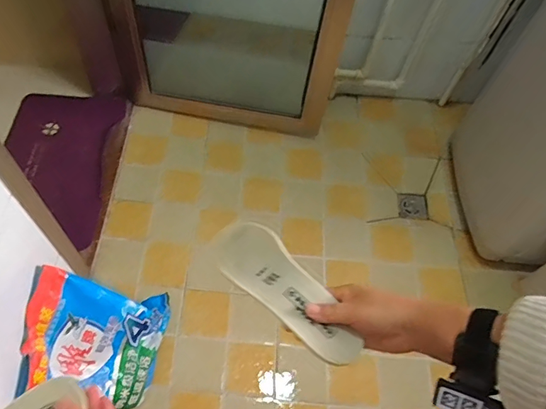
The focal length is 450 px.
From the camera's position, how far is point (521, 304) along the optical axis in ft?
1.451

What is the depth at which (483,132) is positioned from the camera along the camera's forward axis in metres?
1.718

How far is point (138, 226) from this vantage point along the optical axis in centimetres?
163.0

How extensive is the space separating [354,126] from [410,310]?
1.702m

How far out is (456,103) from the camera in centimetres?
202.9

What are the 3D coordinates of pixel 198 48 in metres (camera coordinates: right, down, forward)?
(-0.278, -0.582, 1.638)

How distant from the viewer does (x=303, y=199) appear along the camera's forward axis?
5.847 feet

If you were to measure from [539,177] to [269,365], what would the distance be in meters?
1.018

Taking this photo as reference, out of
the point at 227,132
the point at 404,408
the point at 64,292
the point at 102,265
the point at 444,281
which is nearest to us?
the point at 64,292

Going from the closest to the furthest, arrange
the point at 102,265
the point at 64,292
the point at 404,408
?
the point at 64,292, the point at 404,408, the point at 102,265

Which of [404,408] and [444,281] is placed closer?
[404,408]

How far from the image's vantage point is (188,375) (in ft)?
4.421

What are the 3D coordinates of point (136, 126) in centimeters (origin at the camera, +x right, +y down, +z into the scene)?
(-57.8, -33.1, 183.8)

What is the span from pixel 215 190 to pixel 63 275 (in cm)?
67.0

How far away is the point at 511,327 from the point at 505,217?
131.0 cm

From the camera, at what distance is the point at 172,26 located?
5.169ft

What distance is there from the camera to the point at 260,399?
1369 millimetres

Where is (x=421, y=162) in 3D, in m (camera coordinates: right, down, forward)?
(0.597, -0.170, 1.867)

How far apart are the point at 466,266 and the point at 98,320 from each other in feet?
4.154

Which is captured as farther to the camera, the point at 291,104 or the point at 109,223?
the point at 291,104

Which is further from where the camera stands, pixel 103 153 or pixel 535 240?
pixel 103 153

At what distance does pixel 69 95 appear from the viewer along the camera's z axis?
180.7 cm

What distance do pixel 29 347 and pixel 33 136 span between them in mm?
1108
